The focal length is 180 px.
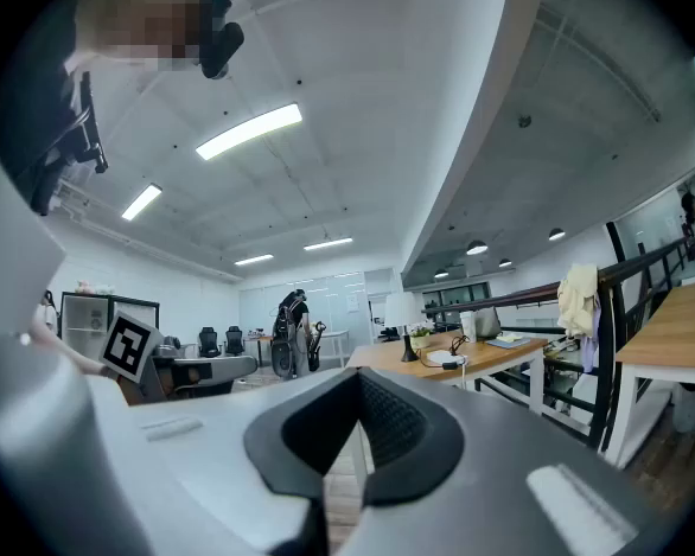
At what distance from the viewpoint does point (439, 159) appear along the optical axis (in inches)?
57.63

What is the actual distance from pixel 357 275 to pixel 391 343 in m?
3.628

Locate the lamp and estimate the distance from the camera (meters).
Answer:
[401,313], 0.848 meters

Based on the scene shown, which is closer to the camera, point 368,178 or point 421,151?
point 421,151

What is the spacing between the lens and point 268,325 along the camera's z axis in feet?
16.302

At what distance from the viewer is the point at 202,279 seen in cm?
457.9

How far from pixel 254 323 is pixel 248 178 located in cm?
400.0

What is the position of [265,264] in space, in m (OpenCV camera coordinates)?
(-2.722, -0.429, 5.652)

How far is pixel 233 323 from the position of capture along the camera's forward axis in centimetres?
516.5

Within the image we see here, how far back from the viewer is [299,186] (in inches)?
132.34

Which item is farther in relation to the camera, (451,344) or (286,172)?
(286,172)

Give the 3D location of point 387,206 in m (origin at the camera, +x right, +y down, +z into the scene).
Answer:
(0.972, -1.773, 4.189)

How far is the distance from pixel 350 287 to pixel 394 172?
10.136 feet

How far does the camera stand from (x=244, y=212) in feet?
12.705

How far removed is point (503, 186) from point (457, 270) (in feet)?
11.534

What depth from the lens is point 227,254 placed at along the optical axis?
199.94 inches

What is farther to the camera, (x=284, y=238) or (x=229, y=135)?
(x=284, y=238)

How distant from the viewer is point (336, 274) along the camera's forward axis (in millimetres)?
5133
